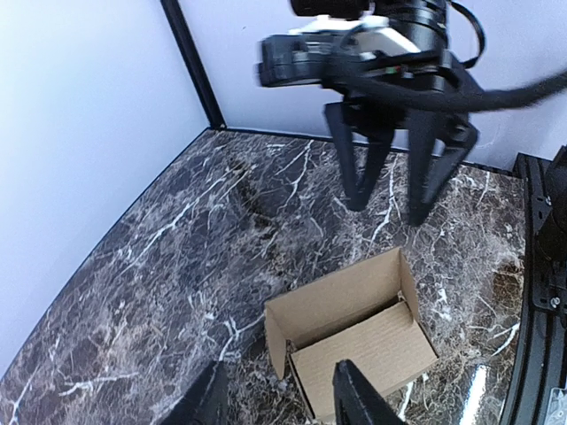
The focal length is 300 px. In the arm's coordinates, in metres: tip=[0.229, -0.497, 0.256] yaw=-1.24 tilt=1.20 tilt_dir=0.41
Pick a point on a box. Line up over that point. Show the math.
Box: pixel (357, 314)
Spot straight below the gripper: (332, 424)
Offset right in the image ≈ 0.035 m
Offset up in the image ≈ 0.079 m
Image right, in the arm's axes = (cos(yaw), sin(yaw)) = (cos(-1.24), sin(-1.24)) = (0.325, -0.946)
Image up, in the arm's axes = (-sin(yaw), cos(yaw)) = (0.946, 0.325)
Move = offset right * image right + offset up * image up = 0.035 * (0.325, -0.946) + 0.079 * (0.946, 0.325) = (0.086, -0.007) m
New position = tip + move = (0.229, -0.497) + (0.086, -0.007) = (0.315, -0.504) m
Distance to move = sqrt(0.086^2 + (-0.007)^2) = 0.086 m
Lined up to begin with (within 0.02 m)? 0.086 >= 0.02, so no
